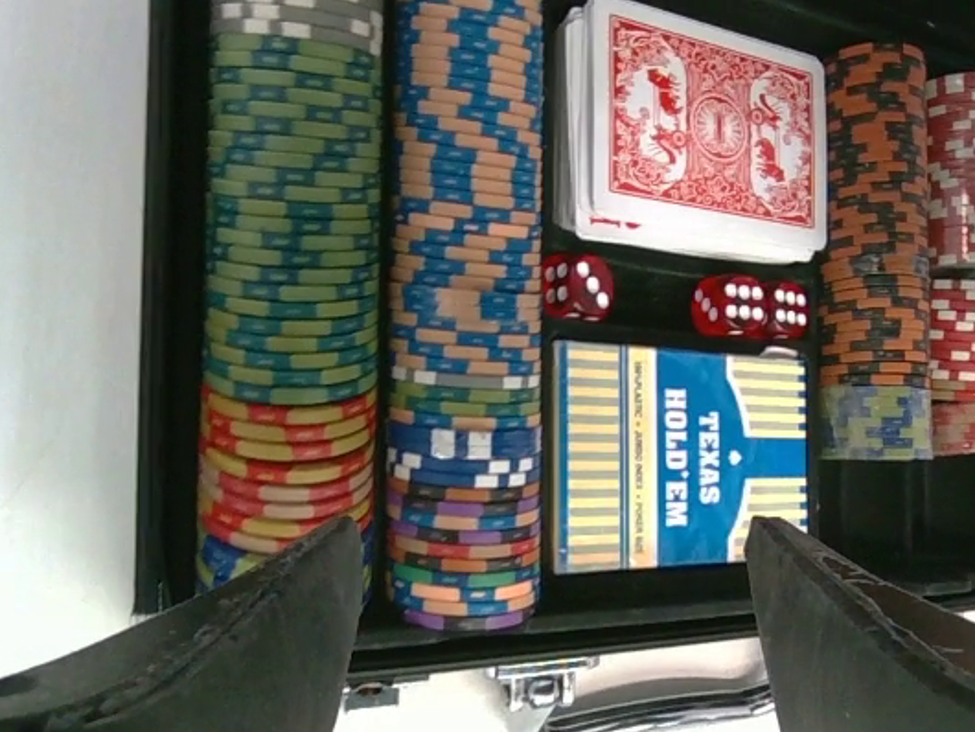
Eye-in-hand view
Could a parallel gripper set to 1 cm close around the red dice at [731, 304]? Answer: no
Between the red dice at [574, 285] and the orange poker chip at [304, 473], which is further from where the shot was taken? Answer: the red dice
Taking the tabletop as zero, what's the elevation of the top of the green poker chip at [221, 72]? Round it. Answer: about 4 cm
